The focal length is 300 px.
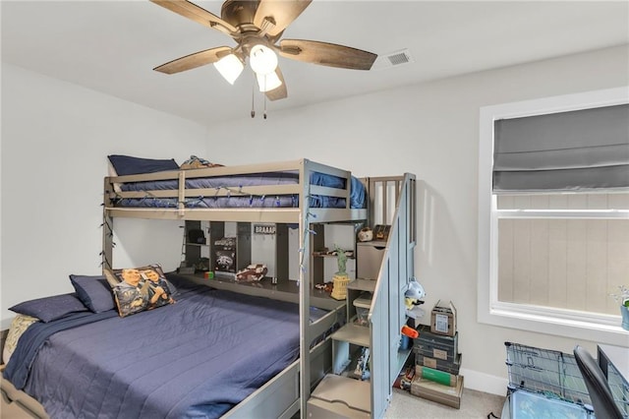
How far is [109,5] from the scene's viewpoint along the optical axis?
1.74m

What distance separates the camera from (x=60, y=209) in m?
2.79

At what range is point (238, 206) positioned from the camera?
2.15 metres

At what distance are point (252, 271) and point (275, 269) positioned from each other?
314 mm

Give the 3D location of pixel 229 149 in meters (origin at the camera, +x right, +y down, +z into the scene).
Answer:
(-1.14, -0.80, 4.07)

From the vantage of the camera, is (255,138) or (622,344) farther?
(255,138)

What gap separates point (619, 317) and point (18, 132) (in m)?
4.97

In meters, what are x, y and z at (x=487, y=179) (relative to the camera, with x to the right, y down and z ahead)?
(1.47, -0.25, 2.56)

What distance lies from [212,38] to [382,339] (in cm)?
226

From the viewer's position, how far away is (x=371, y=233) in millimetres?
2764

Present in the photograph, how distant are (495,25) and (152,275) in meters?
3.37

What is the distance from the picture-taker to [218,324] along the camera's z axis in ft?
7.59

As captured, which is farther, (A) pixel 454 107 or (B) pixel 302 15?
(A) pixel 454 107

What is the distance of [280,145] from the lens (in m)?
3.66

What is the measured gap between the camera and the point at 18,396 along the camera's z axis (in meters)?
2.18

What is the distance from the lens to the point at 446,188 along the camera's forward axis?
2736 millimetres

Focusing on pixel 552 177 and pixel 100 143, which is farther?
pixel 100 143

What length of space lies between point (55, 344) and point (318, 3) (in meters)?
2.71

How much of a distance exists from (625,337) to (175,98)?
14.3 feet

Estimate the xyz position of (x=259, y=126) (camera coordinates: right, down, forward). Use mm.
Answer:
(-685, -1044, 3812)

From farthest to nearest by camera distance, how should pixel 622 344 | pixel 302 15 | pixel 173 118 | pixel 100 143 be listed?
pixel 173 118
pixel 100 143
pixel 622 344
pixel 302 15

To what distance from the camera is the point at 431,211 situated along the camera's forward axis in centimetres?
279

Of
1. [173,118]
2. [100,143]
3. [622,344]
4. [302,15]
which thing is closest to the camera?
[302,15]
